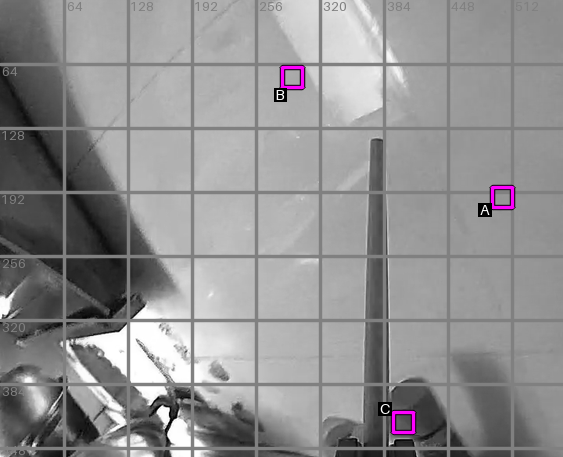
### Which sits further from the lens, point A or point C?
The farther one is point C.

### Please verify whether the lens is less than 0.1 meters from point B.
No.

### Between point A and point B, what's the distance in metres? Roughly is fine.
Close to 0.15 meters.

